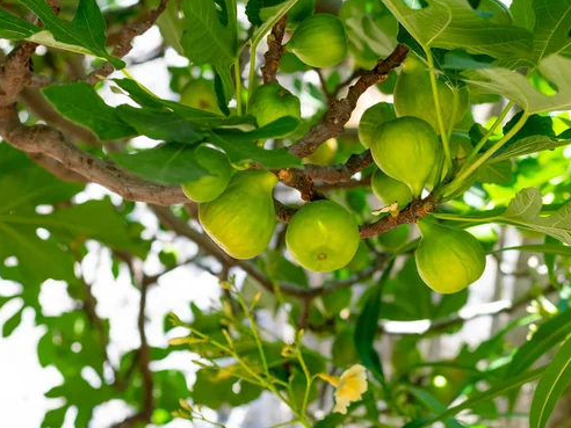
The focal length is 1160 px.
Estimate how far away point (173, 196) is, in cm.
70.2
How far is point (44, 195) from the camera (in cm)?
110.0
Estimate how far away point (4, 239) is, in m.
1.075
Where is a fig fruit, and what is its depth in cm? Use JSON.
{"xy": [241, 215], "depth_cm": 60.7}
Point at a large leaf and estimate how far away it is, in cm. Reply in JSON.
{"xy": [563, 224], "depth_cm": 59.6}
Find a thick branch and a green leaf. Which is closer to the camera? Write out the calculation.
Thick branch: pixel (79, 159), depth ~ 75.6 cm
Green leaf: pixel (371, 327), depth ~ 89.8 cm
Comparison: 75.6 < 89.8
Closer to the camera: thick branch
